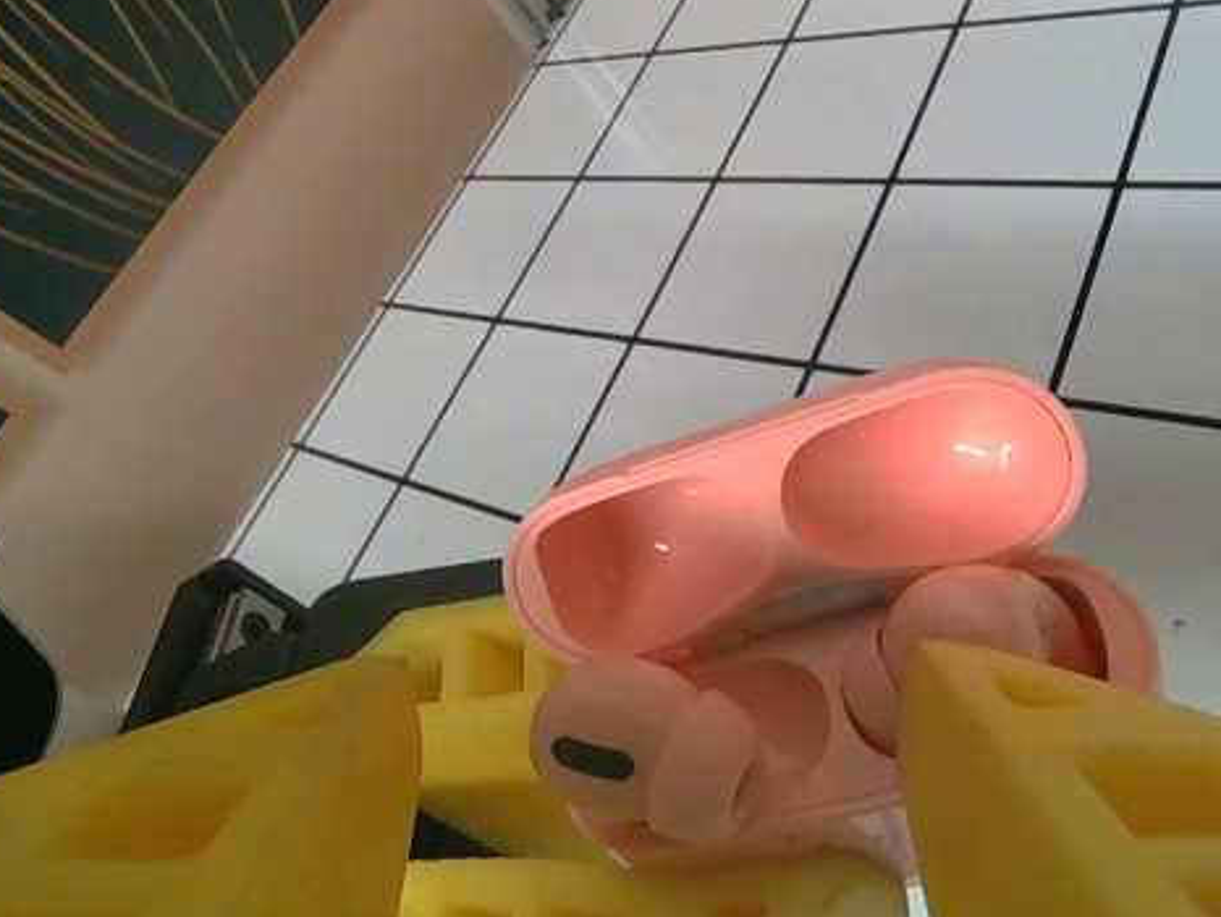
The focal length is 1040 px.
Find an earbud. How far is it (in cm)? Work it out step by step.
Location: (630, 745)
Edges: (534, 714), (761, 779)
Apparent span = √((761 − 534)² + (779 − 714)²) = 236 px
Actual span ≈ 2.2 cm
Depth = focal length × actual span ÷ apparent span = 1040 × 2.2 ÷ 236 = 9.7 cm
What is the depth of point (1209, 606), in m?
0.306
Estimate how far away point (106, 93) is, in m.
0.581
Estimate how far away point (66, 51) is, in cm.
56.4
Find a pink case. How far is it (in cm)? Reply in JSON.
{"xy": [734, 556], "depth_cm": 10.6}
